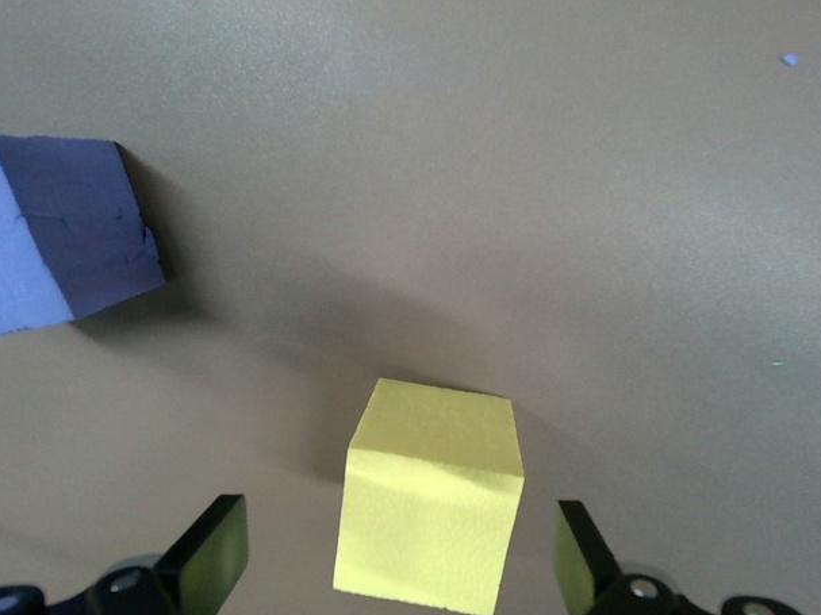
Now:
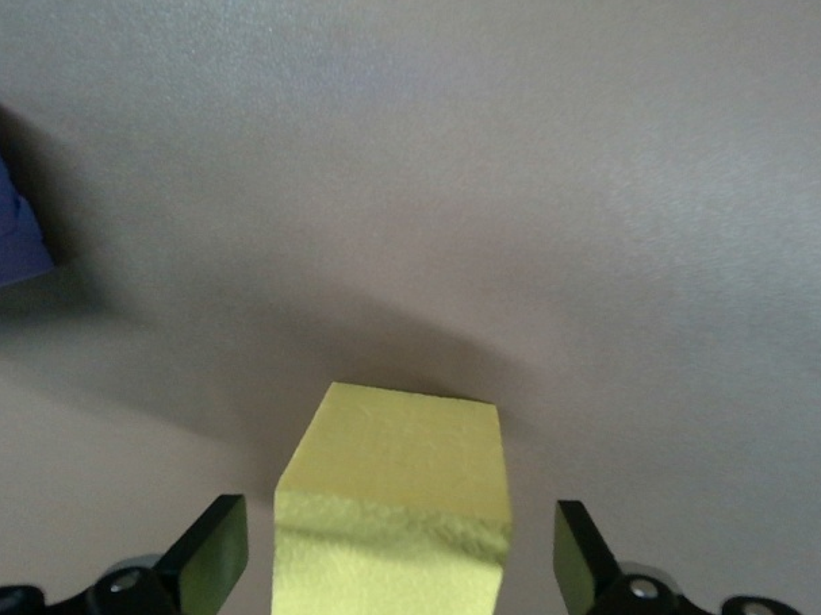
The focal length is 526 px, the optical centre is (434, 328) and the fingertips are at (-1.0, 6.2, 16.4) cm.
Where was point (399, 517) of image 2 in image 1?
[438, 470]
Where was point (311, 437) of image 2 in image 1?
[369, 415]
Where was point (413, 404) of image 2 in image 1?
[444, 396]
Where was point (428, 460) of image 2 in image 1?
[458, 434]
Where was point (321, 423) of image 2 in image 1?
[375, 406]
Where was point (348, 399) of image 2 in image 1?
[393, 390]
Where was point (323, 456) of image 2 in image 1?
[380, 428]
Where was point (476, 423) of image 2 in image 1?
[495, 411]
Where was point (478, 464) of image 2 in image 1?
[497, 439]
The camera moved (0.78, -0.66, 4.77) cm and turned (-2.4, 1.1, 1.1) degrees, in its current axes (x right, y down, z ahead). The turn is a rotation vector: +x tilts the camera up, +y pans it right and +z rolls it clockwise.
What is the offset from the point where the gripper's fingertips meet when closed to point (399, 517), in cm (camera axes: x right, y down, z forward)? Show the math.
Same point in image 1: (438, 470)
Lens distortion: small
Without the rotation = (438, 470) rotated by (2.4, -1.1, -1.1) degrees = (430, 447)
Shift in y = 447 − 517 = -70 px
Pixels from centre = 447 − 328 = 119 px
Depth = (focal length × move down − pixels from centre × move ahead) ÷ shift = (526 × (-0.66) − 119 × 4.77) ÷ (-70) = (-347.16 − 567.63) ÷ (-70) = -914.79 ÷ (-70) = 13.1 cm
Right of the camera = (x − centre x) × depth ÷ focal length = (399 − 434) × 13.1 ÷ 526 = -0.9 cm
Down from the camera = (y − centre y) × depth ÷ focal length = (517 − 328) × 13.1 ÷ 526 = 4.7 cm
Offset = (right, down, depth) − fingertips = (-0.9, 4.7, 13.1) − (-1.0, 6.2, 16.4) = (0.1, -1.5, -3.3) cm
Between the fingers? maybe
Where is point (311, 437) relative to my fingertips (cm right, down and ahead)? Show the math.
Same point in image 1: (369, 415)
Lens distortion: small
Without the rotation = (369, 415) rotated by (2.4, -1.1, -1.1) degrees = (361, 394)
Shift in x = 361 − 311 = 50 px
Pixels from centre = 361 − 434 = -73 px
Depth = (focal length × move right − pixels from centre × move ahead) ÷ shift = (526 × 0.78 − (-73) × 4.77) ÷ 50 = (410.28 − (-348.21)) ÷ 50 = 758.49 ÷ 50 = 15.2 cm
Right of the camera = (x − centre x) × depth ÷ focal length = (311 − 434) × 15.2 ÷ 526 = -3.6 cm
Down from the camera = (y − centre y) × depth ÷ focal length = (437 − 328) × 15.2 ÷ 526 = 3.1 cm
Offset = (right, down, depth) − fingertips = (-3.6, 3.1, 15.2) − (-1.0, 6.2, 16.4) = (-2.6, -3.1, -1.2) cm
Between the fingers? no
